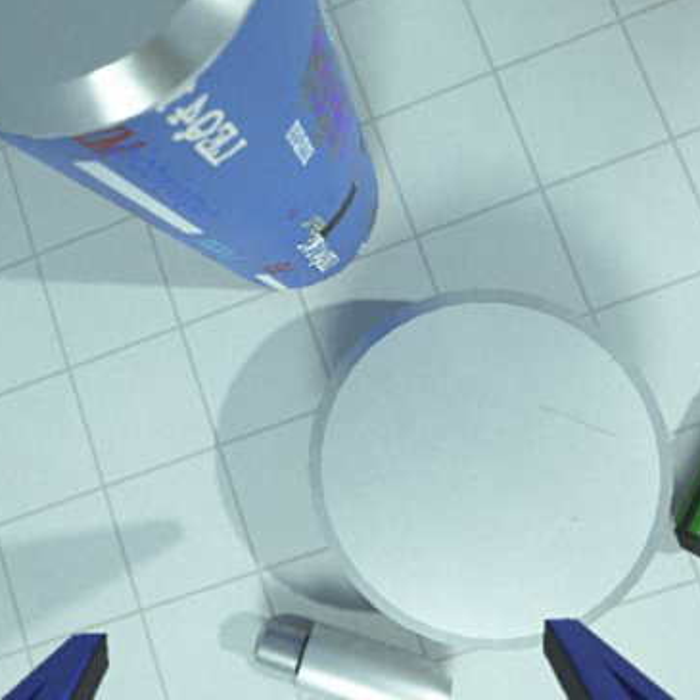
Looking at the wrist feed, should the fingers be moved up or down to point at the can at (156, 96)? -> Up.
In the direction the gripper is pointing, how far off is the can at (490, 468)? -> About 0.056 m.
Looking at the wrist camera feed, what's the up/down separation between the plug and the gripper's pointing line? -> 0.049 m down.
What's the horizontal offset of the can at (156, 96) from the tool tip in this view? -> 0.020 m to the left.
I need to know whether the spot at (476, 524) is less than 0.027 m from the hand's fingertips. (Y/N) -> N.
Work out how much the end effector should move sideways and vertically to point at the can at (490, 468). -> 0.038 m to the right, then 0.007 m up.
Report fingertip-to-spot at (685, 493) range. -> About 0.125 m.
